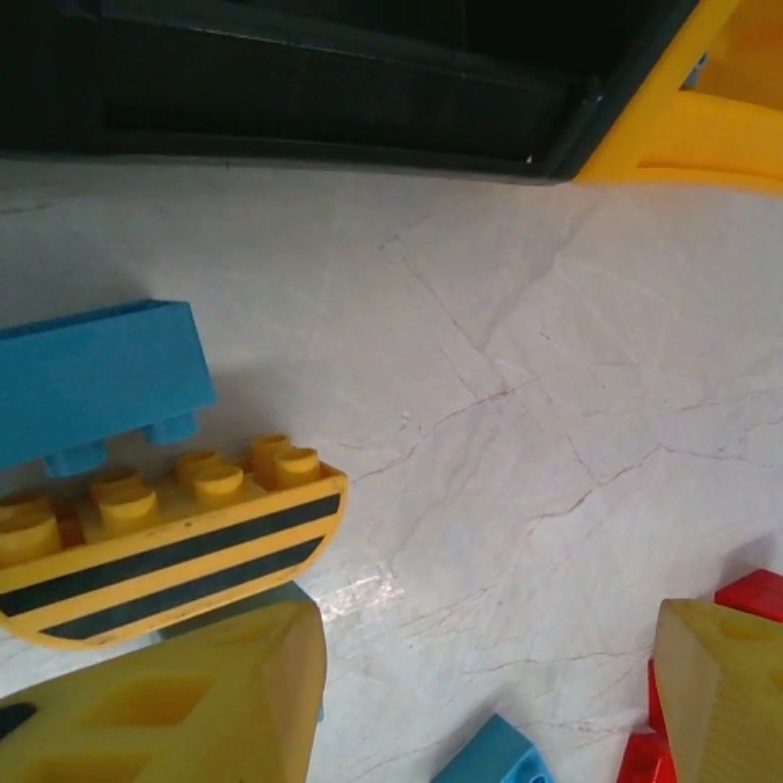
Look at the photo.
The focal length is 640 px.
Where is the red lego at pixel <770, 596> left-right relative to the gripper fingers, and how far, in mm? 127mm to the right
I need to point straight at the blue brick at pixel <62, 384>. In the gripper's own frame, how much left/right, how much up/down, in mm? 68mm to the left, 29mm up
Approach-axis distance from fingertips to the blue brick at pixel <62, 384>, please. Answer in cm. approx. 2.4cm
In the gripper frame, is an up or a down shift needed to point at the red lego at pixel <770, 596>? down
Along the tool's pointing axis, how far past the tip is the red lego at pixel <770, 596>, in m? approx. 0.145m
